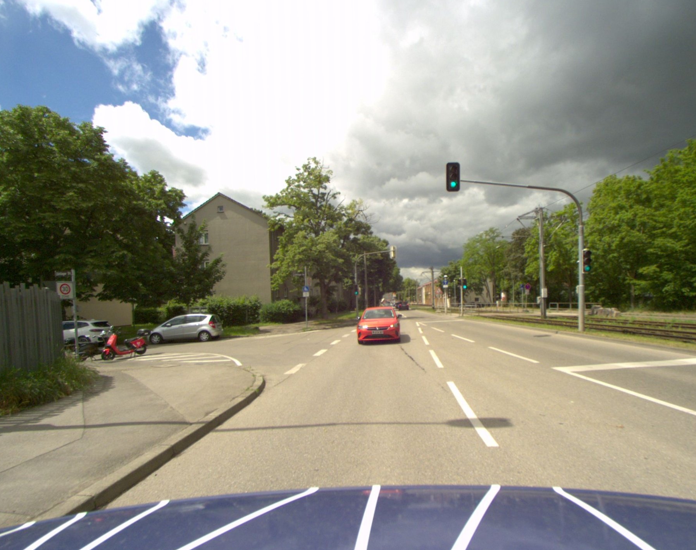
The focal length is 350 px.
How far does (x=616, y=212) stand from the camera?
3000 centimetres

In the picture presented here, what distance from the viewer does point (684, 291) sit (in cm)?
2376

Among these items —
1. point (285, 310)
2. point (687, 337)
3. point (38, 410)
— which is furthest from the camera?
point (285, 310)

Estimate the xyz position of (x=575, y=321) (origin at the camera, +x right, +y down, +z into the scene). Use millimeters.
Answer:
(14905, 2989, 21591)

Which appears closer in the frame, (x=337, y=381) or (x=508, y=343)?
(x=337, y=381)

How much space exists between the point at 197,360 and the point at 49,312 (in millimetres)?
6705

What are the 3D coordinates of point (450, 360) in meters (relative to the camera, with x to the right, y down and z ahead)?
(3.01, 2.49, 9.81)

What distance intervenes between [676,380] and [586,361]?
235 centimetres

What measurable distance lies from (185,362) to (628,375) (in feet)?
44.0

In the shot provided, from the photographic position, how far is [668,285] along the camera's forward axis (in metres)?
25.8

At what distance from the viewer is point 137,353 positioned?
1526cm

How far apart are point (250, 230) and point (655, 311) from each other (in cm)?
3560

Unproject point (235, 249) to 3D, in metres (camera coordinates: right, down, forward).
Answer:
(-10.25, -2.24, 34.45)

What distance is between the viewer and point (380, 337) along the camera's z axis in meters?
13.1

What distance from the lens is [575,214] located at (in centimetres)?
3802

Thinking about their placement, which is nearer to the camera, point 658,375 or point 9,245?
point 658,375

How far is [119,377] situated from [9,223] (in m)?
15.5

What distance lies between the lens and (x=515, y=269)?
50.1 m

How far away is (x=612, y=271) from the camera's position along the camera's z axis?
122 feet

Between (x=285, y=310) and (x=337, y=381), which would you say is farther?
(x=285, y=310)

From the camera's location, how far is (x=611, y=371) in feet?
23.1

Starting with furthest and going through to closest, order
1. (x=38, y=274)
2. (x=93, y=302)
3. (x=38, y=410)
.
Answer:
(x=93, y=302) > (x=38, y=274) > (x=38, y=410)

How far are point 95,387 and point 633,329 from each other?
20615mm
